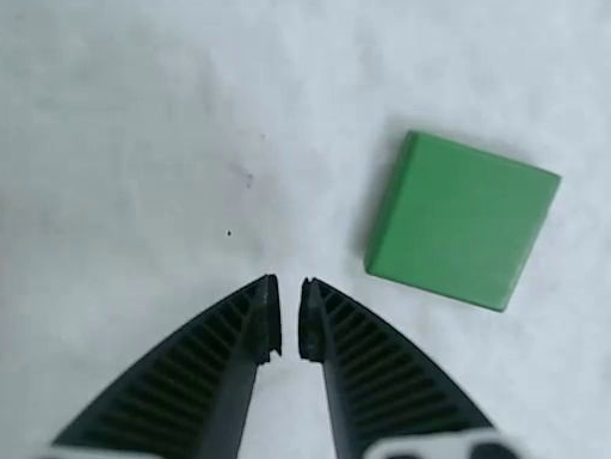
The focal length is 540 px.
<question>Grasp planning: width of the green square?
a. 4 centimetres b. 11 centimetres c. 6 centimetres</question>
<answer>a</answer>
